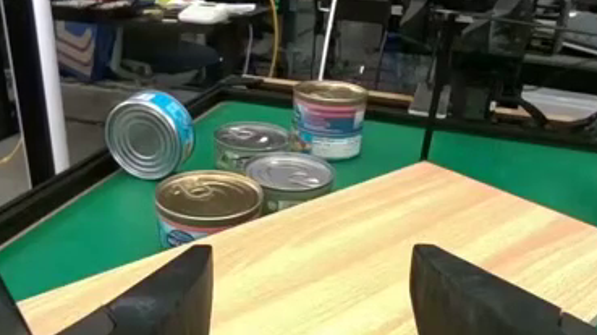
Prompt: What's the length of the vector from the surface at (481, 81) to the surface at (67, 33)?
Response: 231.6 cm.

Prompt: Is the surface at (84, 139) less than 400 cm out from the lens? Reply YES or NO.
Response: YES.

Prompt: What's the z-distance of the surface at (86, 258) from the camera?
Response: 38.4 cm.

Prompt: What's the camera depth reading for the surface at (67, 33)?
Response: 249.3 cm.

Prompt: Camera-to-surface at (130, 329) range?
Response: 6.8 cm.

